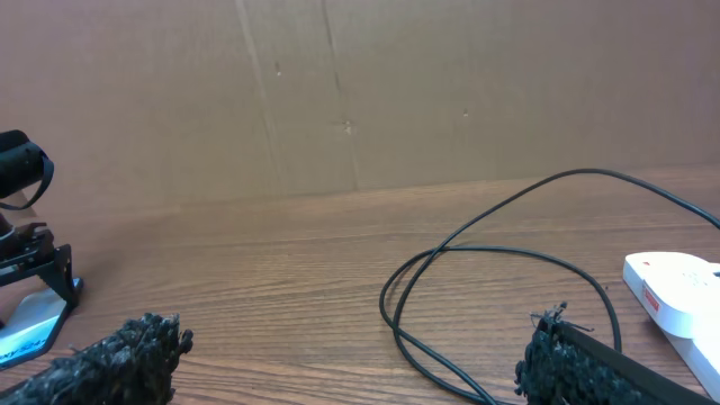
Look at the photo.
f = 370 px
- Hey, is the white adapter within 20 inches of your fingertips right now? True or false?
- true
